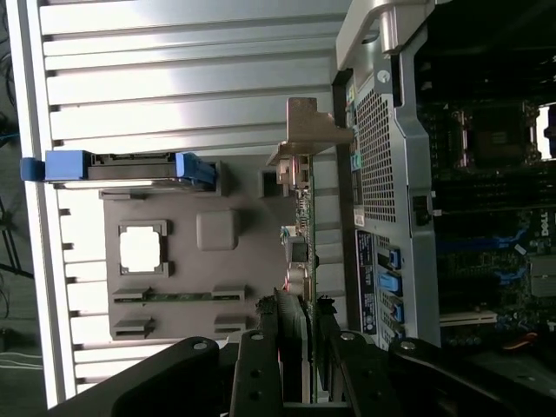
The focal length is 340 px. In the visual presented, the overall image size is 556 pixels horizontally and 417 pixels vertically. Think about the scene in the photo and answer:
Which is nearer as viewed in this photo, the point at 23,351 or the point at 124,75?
the point at 124,75

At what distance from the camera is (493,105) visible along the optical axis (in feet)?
1.226

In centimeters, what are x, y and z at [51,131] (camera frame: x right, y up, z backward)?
(-26.2, 9.5, -39.4)

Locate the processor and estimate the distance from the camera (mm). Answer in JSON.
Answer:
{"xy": [142, 247], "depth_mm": 374}

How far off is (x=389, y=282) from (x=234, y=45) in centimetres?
30.9

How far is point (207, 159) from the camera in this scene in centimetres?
39.0

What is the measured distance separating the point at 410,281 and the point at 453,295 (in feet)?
0.612

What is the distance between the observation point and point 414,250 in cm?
22.8

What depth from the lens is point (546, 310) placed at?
38.4cm

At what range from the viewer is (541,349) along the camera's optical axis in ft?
1.090

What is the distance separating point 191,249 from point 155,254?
0.128 feet

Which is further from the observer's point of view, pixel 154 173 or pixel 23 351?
pixel 23 351

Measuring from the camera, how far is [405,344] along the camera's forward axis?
10.2 centimetres

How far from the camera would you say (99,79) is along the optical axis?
0.393 metres

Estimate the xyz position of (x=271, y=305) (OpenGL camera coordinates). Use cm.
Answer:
(-0.2, -3.9, -14.4)

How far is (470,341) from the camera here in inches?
14.87

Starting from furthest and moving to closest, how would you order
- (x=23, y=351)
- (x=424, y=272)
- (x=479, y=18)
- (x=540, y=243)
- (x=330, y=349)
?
1. (x=23, y=351)
2. (x=540, y=243)
3. (x=479, y=18)
4. (x=424, y=272)
5. (x=330, y=349)

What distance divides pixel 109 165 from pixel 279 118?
21.0cm

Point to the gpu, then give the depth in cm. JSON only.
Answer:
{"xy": [301, 252], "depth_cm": 15.4}
